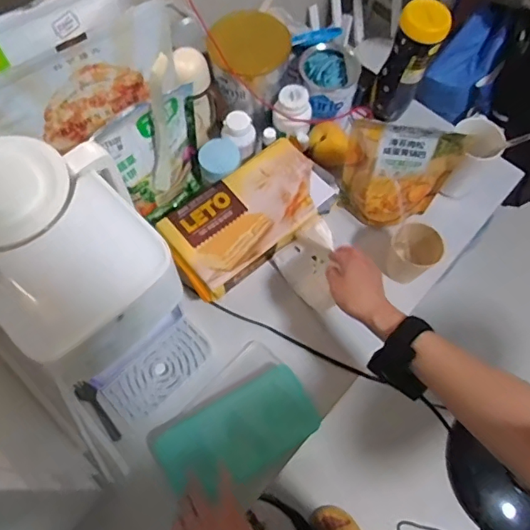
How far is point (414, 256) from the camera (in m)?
0.718
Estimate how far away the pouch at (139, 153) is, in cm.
73.3
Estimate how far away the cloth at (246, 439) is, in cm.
65.8
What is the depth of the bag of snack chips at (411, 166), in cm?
74.1
